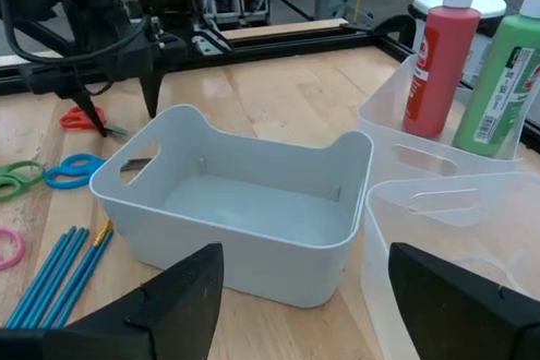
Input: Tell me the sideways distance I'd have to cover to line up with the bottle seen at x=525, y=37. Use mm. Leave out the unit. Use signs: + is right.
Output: +216
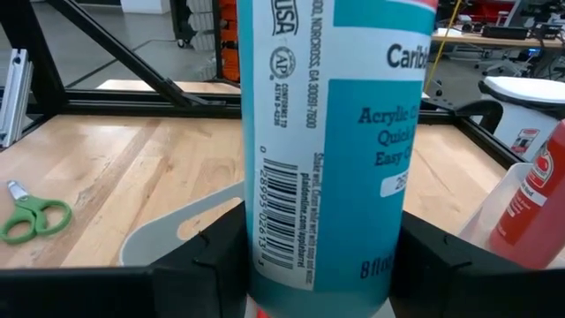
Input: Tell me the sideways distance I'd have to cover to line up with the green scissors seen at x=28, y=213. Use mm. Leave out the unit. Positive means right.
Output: -276
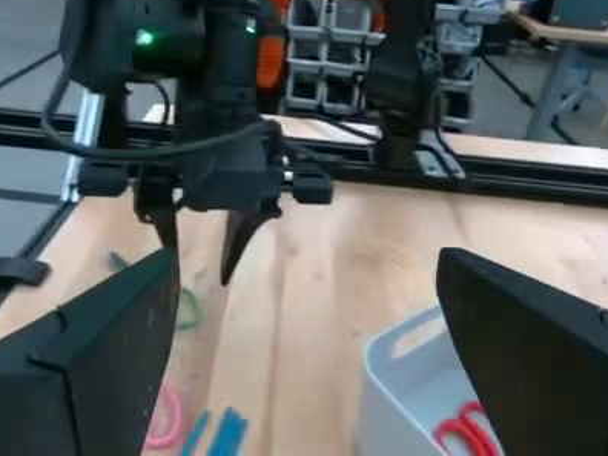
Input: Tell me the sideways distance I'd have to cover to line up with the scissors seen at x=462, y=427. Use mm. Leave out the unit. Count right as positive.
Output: +123
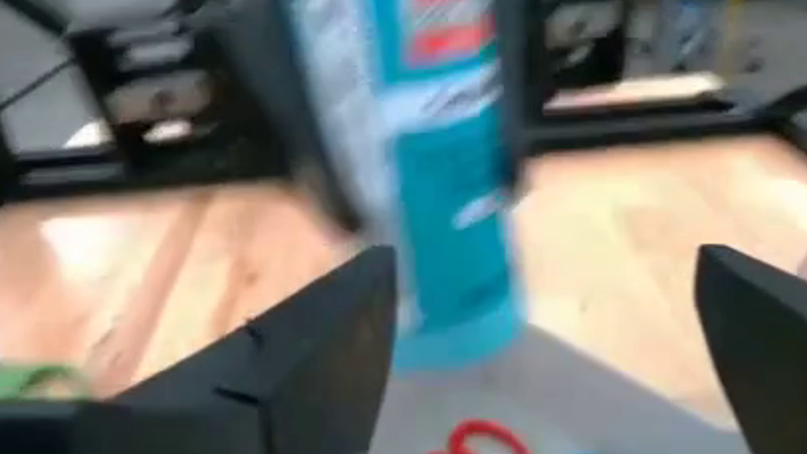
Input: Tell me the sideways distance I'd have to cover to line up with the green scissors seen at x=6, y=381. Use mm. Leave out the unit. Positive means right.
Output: -281
